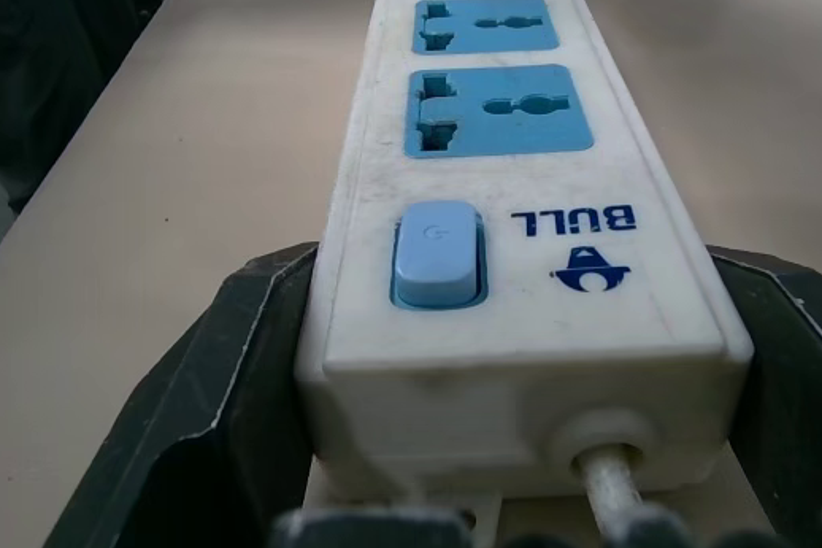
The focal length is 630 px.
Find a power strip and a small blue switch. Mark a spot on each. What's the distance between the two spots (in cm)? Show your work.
Power strip: at (519, 313), depth ≈ 7.4 cm
Small blue switch: at (438, 234), depth ≈ 8.0 cm
Difference across the image ≈ 1.3 cm
Depth difference = 8.0 − 7.4 = 0.6 cm
Total distance = √(difference across the image² + depth difference²) = √(1.3² + 0.6²) = 1.4 cm
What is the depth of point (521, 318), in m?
0.073
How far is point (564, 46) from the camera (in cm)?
13.4
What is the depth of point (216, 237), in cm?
14.5
